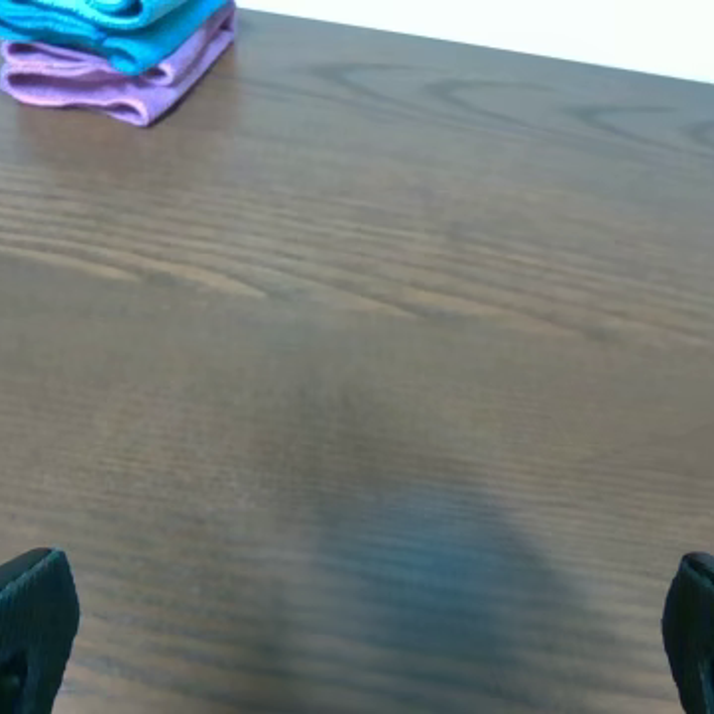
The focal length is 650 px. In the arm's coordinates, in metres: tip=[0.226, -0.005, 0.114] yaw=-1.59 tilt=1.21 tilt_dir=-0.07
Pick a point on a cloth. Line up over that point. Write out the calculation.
Cloth: at (50, 76)
Spot straight below the gripper: below the image
Offset right in the image ≈ -0.179 m
Offset up in the image ≈ 0.346 m
Image right, in the arm's axes = (cos(yaw), sin(yaw)) = (cos(-1.59), sin(-1.59)) = (-0.019, -1.000)
Image up, in the arm's axes = (-sin(yaw), cos(yaw)) = (1.000, -0.019)
Move = offset right × image right + offset up × image up = -0.179 × (-0.019, -1.000) + 0.346 × (1.000, -0.019) = (0.349, 0.172) m
Goal = tip + move = (0.226, -0.005) + (0.349, 0.172) = (0.575, 0.167) m
Distance to move = √(0.349² + 0.172²) = 0.389 m
Lined up to begin with (within 0.02 m)? 0.389 ≥ 0.02, so no
